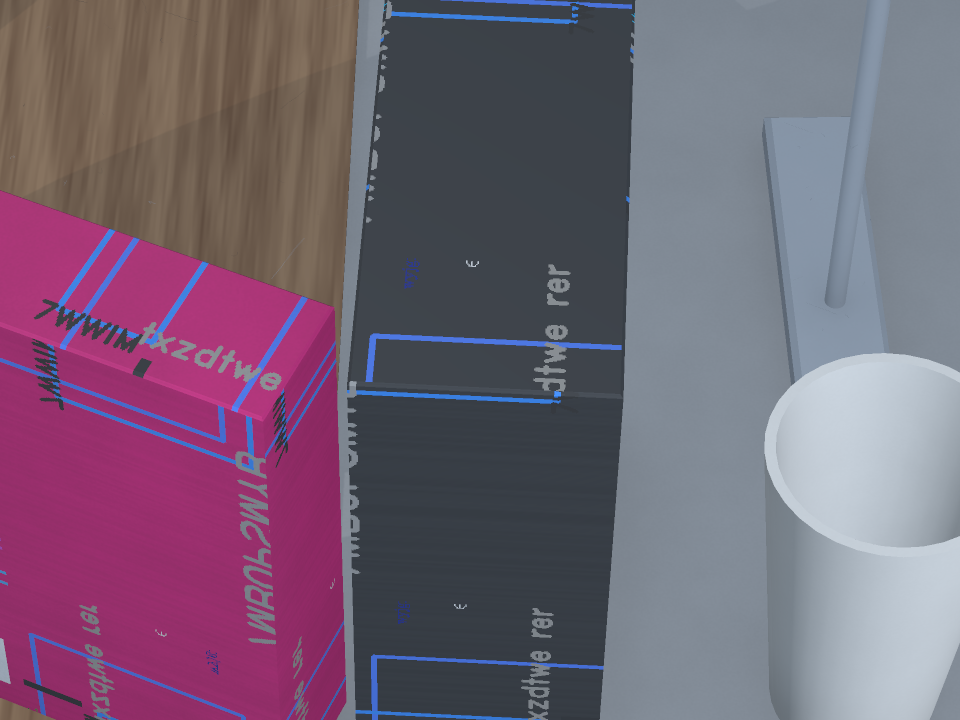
(1) Along the viewing direction, how far away is the spot at pixel column 592, row 238?
Solution: 79.4cm
(2) Find out if the spot at pixel column 519, row 94 is farther than 59cm from the camera
Solution: yes
(3) What's the camera's distance to the spot at pixel column 226, row 68?
Solution: 110.7cm
